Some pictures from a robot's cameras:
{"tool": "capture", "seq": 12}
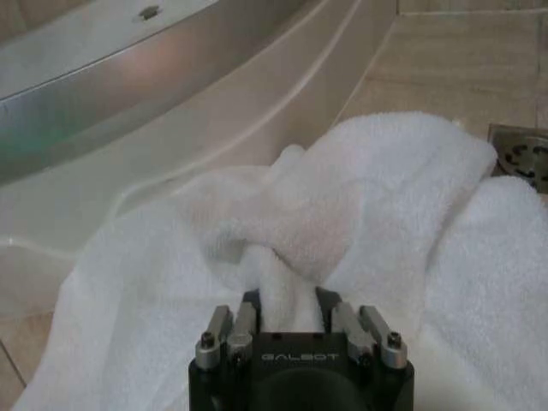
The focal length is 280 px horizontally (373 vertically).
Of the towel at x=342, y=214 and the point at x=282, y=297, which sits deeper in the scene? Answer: The towel at x=342, y=214
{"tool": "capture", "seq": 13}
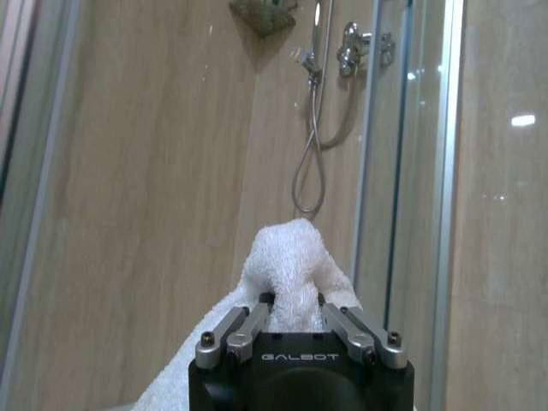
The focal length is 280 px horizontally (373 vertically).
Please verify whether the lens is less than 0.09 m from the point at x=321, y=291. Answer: No
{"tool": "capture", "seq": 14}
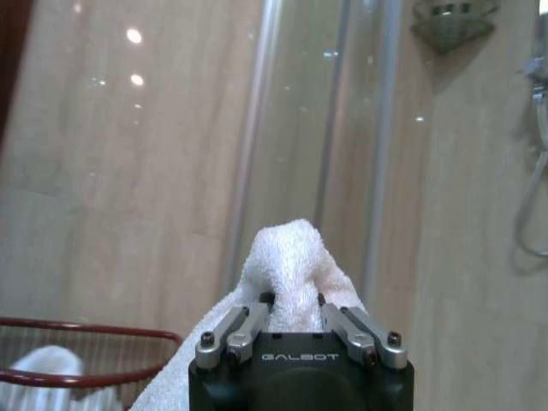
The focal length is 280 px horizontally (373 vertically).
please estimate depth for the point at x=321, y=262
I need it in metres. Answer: Roughly 0.225 m
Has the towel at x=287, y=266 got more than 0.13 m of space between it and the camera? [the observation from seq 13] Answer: Yes
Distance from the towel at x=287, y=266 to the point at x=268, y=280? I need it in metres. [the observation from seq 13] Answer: Roughly 0.017 m
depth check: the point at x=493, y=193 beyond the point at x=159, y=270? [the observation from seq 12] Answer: No
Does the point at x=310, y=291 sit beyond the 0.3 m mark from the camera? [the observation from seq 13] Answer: No
